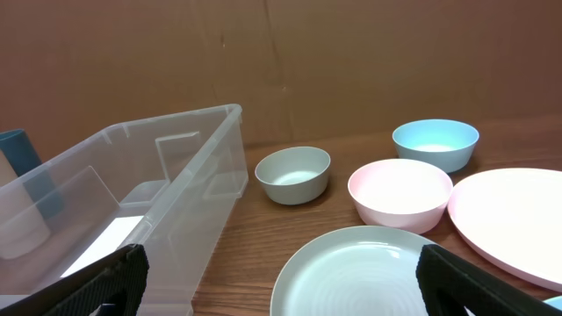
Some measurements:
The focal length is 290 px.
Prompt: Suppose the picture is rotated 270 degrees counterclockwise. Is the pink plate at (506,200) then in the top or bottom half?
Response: bottom

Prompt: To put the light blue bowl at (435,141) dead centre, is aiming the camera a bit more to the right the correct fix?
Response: yes

